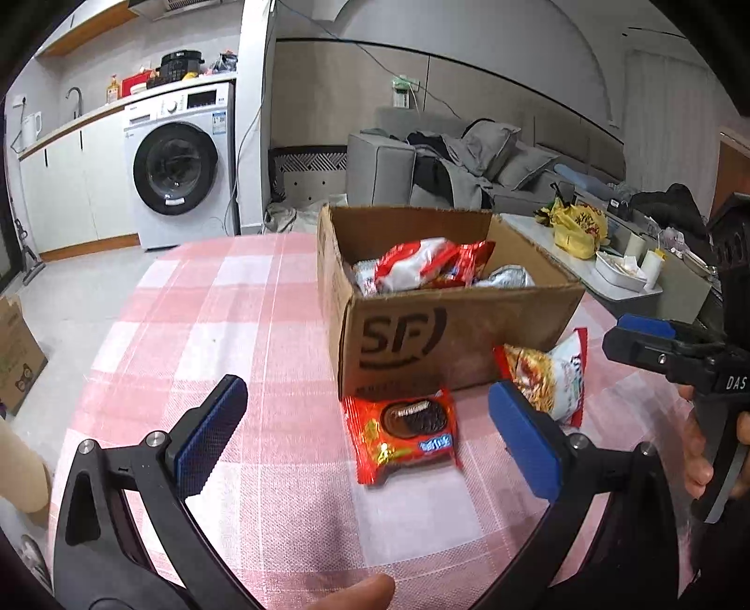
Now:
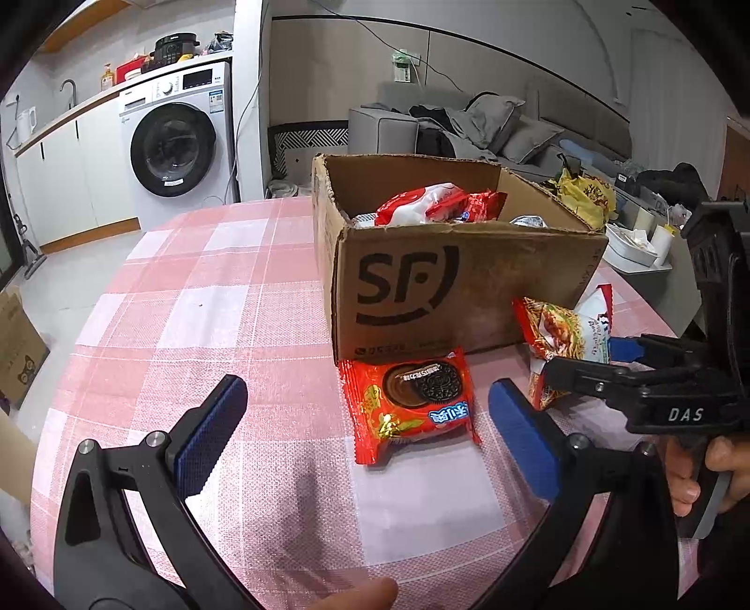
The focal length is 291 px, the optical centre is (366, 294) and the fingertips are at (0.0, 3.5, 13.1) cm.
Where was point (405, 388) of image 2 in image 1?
[399, 422]
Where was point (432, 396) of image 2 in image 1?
[422, 429]
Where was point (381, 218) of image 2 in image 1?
[381, 271]
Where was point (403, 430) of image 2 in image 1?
[398, 456]
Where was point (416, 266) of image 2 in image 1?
[411, 325]
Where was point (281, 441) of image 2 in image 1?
[293, 464]
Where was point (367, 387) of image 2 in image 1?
[367, 421]
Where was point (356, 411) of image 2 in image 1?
[357, 440]
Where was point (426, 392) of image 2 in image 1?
[417, 425]
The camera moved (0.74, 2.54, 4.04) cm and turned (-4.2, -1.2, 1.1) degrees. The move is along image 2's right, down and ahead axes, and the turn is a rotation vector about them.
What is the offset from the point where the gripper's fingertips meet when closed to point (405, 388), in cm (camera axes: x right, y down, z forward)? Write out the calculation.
Match in image 1: (399, 422)
Lens distortion: small
With the camera's turn undone = (399, 422) rotated by (4.2, 1.2, -1.1) degrees = (406, 397)
Disparity in y = 397 - 388 = 9 px, too small to triangulate
Depth by eye ~ 20.9 cm
Right of the camera ~ 2.9 cm
Down from the camera ~ 7.0 cm
From the fingertips = (right, down, depth) - fingertips = (2.9, 7.0, 20.9) - (0.0, 3.5, 13.1) = (2.9, 3.5, 7.8) cm
Between the fingers? no
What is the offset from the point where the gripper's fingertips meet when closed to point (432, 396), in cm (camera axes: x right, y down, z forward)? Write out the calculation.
Match in image 1: (422, 429)
Lens distortion: small
With the camera's turn undone = (422, 429) rotated by (4.2, 1.2, -1.1) degrees = (429, 403)
Disparity in y = 403 - 396 = 7 px, too small to triangulate
Depth by eye ~ 20.3 cm
Right of the camera ~ 4.9 cm
Down from the camera ~ 7.6 cm
From the fingertips = (right, down, depth) - fingertips = (4.9, 7.6, 20.3) - (0.0, 3.5, 13.1) = (4.9, 4.1, 7.2) cm
Between the fingers? no
